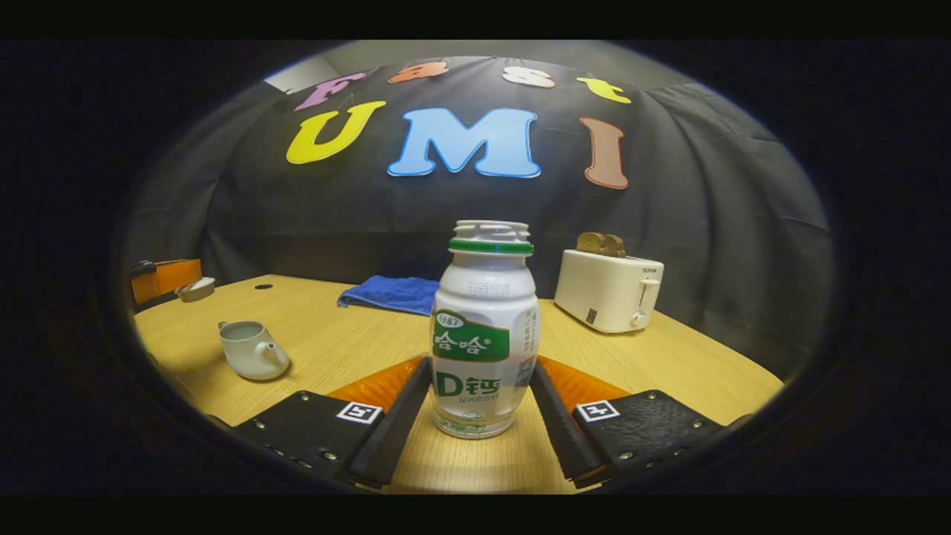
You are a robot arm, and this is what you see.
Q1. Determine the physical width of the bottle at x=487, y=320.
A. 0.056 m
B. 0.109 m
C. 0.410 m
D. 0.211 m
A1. A

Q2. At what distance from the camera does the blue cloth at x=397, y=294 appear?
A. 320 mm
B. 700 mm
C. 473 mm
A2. C

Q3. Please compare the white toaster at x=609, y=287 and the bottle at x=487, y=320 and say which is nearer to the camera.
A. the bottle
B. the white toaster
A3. A

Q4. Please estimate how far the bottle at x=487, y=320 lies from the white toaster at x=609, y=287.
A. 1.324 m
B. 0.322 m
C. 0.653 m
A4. B

